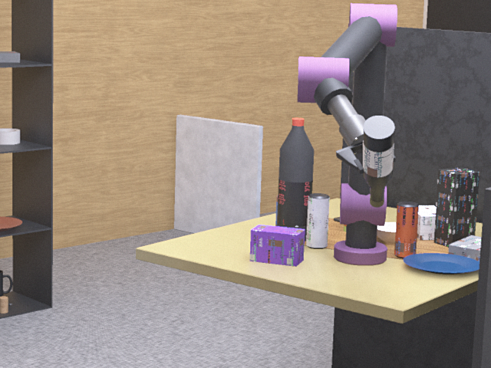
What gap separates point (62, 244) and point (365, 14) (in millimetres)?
3069

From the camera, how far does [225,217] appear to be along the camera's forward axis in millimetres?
5684

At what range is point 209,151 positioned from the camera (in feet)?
18.68

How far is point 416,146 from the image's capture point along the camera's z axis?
3411mm

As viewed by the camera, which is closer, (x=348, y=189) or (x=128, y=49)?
(x=348, y=189)

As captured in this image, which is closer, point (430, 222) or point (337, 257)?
point (337, 257)

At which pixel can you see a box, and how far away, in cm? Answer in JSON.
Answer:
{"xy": [277, 245], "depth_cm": 274.0}

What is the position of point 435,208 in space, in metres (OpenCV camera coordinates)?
(0.511, 0.065, 3.132)

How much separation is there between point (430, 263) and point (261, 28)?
3.50m

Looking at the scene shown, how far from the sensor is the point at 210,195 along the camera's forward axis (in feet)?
18.79

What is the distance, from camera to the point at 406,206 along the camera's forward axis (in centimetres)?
281.4

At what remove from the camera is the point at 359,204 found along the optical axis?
2.75 metres

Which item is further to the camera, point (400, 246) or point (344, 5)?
point (344, 5)

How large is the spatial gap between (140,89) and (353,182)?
9.836 ft

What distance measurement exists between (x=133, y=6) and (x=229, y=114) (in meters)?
0.85

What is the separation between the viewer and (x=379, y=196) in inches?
93.64

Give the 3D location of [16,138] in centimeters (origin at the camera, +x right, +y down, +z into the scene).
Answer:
(-87.1, -17.4, 443.2)

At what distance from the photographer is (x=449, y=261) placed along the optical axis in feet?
9.21
